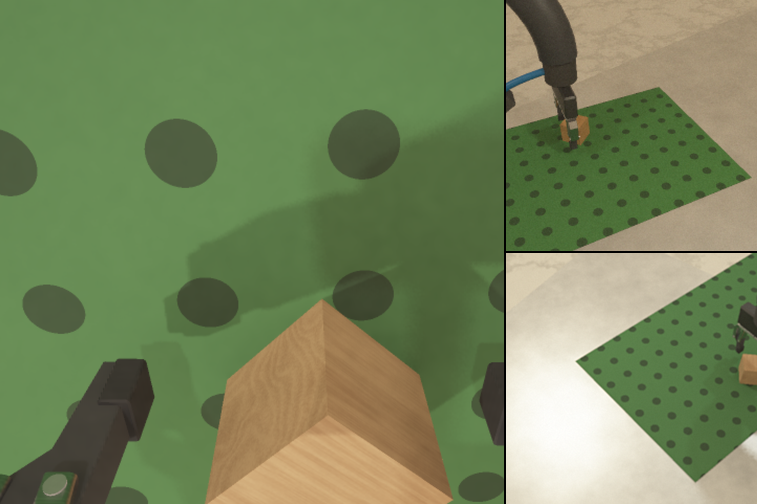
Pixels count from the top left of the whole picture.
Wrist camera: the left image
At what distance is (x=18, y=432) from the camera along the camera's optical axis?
188 mm

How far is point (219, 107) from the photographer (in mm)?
124

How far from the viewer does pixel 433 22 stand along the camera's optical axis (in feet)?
0.360

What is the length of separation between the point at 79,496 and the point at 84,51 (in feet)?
0.313

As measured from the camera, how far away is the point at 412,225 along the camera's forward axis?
0.135 m

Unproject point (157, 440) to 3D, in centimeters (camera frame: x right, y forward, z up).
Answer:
(-3.3, 18.6, -6.6)

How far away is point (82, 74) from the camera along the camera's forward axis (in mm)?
124

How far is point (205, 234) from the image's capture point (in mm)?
142

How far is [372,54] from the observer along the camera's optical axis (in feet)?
0.376

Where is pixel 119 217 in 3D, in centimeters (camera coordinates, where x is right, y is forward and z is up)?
(-3.5, 14.2, 0.9)

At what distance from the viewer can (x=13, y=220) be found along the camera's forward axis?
145 mm
